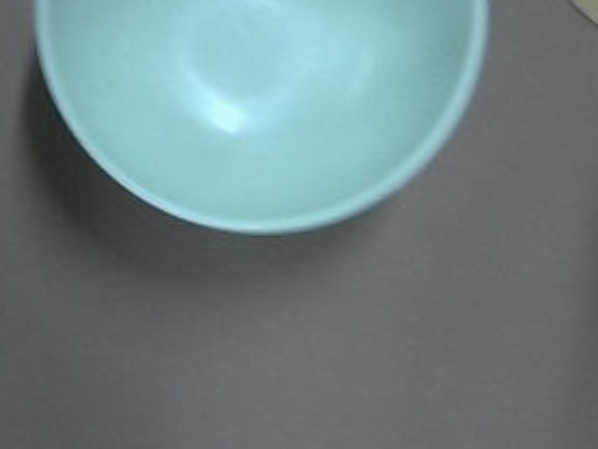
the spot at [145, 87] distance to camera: 32.9 centimetres
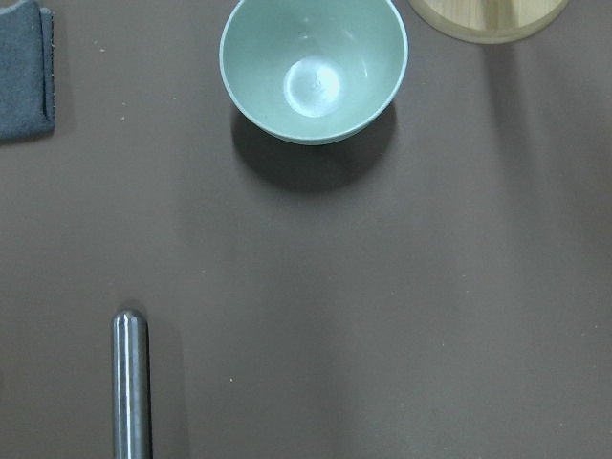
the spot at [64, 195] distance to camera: 36.7 centimetres
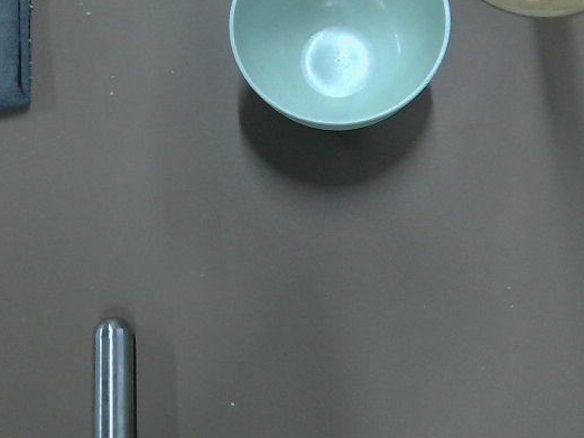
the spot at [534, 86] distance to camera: 35.2 centimetres
